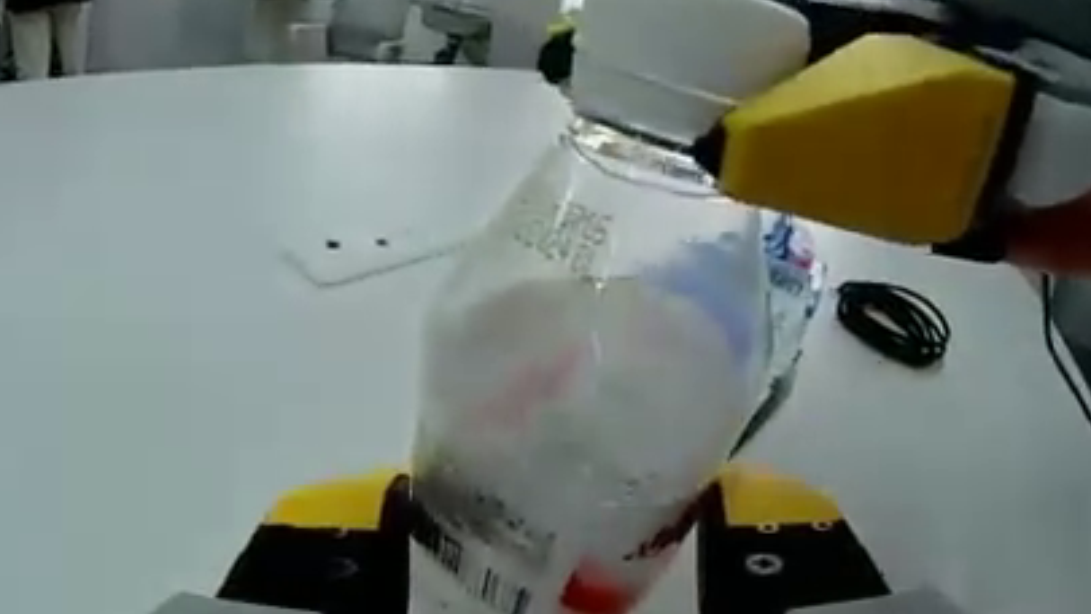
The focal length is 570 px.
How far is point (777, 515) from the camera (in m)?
0.084
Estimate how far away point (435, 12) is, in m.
2.798
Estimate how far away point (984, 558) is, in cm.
18.6
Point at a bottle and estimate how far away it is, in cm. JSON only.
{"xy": [599, 327], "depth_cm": 7.2}
